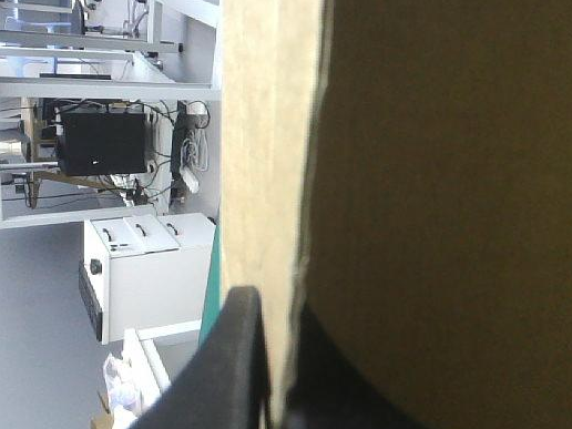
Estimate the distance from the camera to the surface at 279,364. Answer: Looks like 0.09 metres.
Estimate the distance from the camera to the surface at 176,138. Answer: Looks like 2.96 metres.
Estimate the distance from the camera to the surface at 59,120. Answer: Looks like 2.69 metres.
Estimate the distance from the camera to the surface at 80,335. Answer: Looks like 3.20 metres.
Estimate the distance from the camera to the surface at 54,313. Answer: Looks like 3.31 metres.
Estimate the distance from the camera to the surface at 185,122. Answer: Looks like 2.95 metres.
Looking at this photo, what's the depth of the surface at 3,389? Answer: Approximately 2.75 metres.
